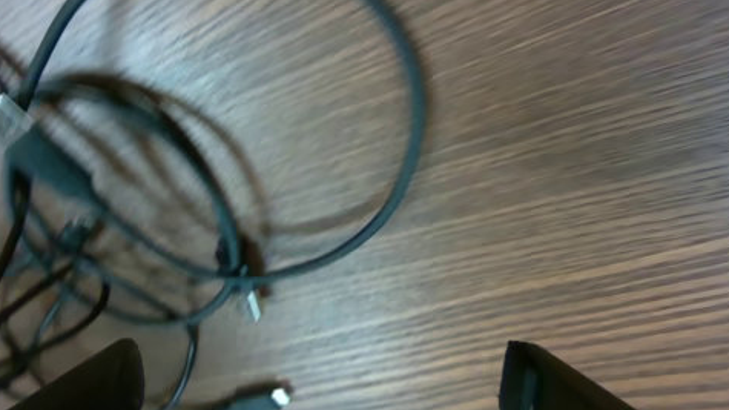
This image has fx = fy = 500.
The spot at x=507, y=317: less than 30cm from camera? yes
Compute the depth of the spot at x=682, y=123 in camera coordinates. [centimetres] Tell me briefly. Looks like 14.2cm.
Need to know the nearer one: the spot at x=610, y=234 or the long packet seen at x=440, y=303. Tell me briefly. This image doesn't seem to have a long packet in it.
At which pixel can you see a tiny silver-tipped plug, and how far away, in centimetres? x=261, y=400, 22.7cm
